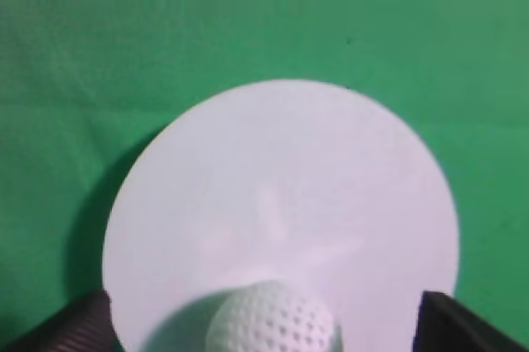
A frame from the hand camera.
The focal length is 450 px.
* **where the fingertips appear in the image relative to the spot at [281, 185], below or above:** below
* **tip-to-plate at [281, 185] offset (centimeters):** right by 1, then up by 2, then forward by 4
